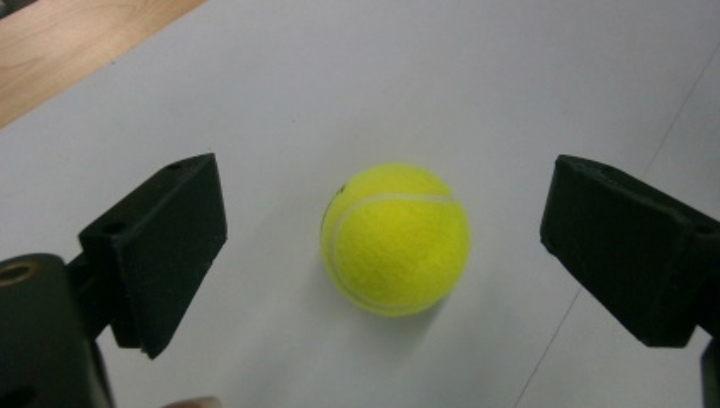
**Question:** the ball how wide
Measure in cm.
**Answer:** about 6.2cm

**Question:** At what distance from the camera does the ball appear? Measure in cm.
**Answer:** about 13.7cm

